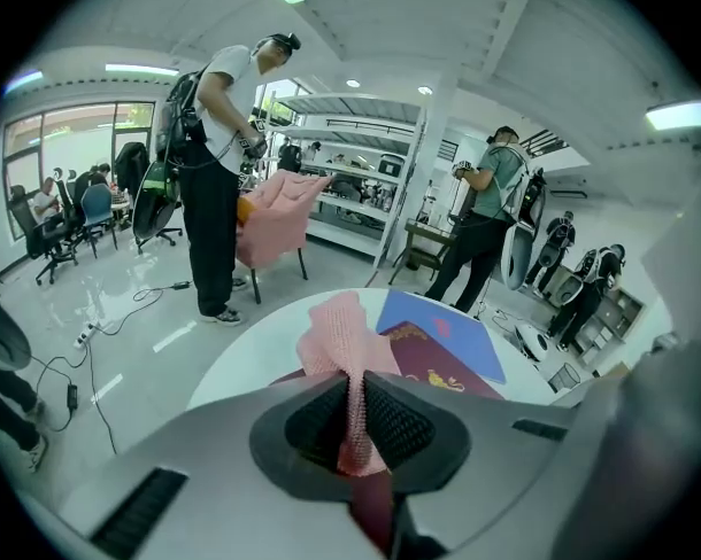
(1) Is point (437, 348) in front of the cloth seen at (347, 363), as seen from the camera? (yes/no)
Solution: no
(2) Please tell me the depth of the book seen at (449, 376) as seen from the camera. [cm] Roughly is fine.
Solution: It's 13 cm away.
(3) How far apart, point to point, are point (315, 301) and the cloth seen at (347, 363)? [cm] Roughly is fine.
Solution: Around 18 cm, point to point.
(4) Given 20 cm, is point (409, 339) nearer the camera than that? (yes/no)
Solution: yes
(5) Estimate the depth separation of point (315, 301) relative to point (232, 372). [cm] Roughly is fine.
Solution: Depth difference is 13 cm.
